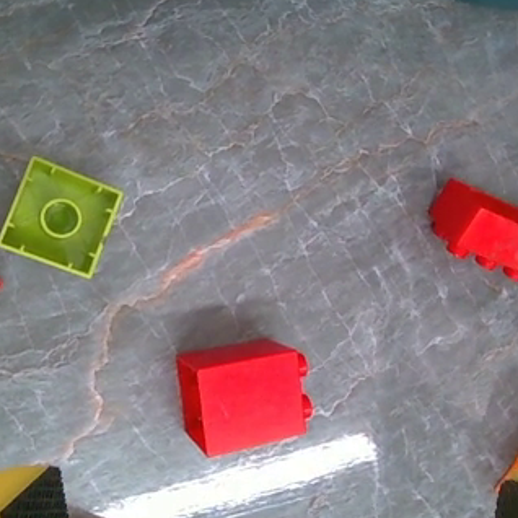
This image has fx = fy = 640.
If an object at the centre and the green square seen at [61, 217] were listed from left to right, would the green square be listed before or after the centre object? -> before
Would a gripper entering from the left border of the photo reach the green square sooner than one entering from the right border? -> yes
